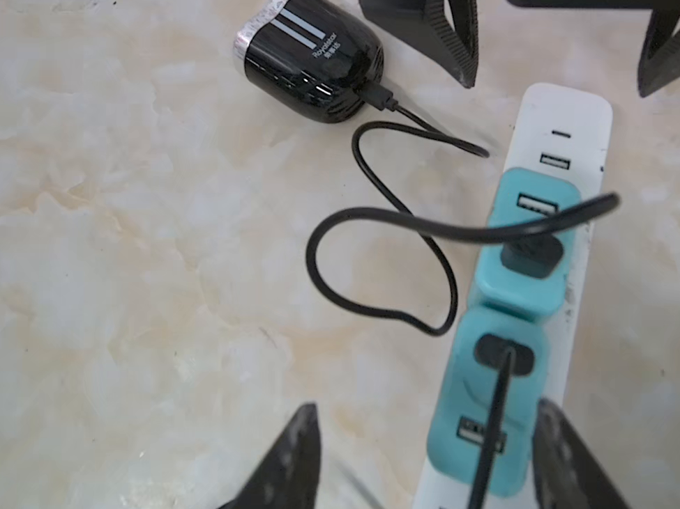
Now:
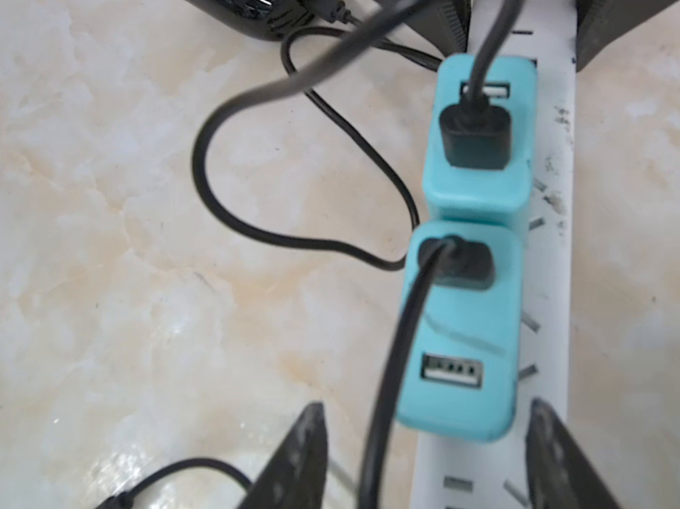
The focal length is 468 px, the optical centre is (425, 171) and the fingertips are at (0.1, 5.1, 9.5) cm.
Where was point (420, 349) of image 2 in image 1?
[459, 413]
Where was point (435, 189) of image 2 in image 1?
[486, 281]
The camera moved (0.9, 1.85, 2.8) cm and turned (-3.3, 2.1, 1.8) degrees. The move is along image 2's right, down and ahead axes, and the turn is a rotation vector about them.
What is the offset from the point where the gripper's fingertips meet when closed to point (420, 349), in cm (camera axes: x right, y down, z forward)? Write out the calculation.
Match in image 1: (459, 413)
Lens distortion: small, but non-square pixels can throw off triangulation
Estimated depth: about 10.4 cm
Right of the camera: about -0.1 cm
Down from the camera: about 3.7 cm
From the fingertips = (right, down, depth) - fingertips = (-0.1, 3.7, 10.4) - (0.1, 5.1, 9.5) = (-0.2, -1.4, 0.9) cm
Would closing now pinch that exact spot? maybe
